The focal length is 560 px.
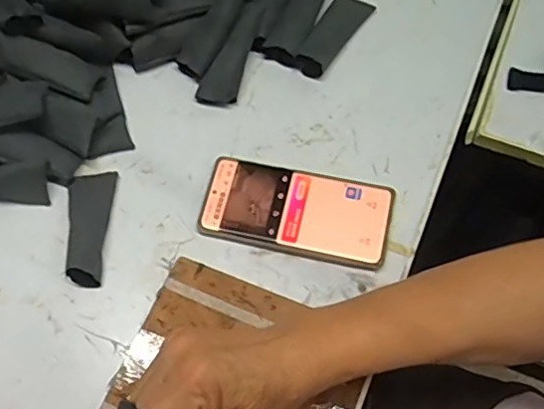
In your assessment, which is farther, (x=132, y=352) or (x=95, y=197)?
(x=95, y=197)

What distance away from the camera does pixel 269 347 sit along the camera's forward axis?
295mm

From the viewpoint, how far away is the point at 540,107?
530mm

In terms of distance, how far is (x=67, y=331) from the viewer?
448 millimetres

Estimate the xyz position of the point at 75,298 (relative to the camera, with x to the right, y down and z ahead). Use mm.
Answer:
(-165, 79, 460)

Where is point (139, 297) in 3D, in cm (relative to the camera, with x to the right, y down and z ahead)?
(-11.1, 7.8, 46.1)

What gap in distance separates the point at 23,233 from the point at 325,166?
275 millimetres

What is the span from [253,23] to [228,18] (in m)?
0.026

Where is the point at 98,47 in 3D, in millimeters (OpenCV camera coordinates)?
(-162, -146, 535)

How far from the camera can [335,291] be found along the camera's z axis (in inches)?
18.26

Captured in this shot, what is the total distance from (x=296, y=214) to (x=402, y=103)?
0.158m

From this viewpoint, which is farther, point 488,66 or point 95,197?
point 488,66

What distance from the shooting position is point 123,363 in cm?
42.9

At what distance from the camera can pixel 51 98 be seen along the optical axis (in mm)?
501

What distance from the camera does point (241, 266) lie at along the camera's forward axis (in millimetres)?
472

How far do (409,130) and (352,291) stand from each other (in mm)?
167

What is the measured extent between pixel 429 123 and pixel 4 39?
391 millimetres

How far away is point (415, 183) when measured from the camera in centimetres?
50.3

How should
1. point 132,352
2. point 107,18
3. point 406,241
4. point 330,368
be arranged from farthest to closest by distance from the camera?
point 107,18
point 406,241
point 132,352
point 330,368

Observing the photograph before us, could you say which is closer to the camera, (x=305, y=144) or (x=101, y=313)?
(x=101, y=313)

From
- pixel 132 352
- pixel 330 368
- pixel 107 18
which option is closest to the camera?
pixel 330 368

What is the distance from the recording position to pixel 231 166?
50.1 cm

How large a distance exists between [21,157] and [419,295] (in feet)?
1.171
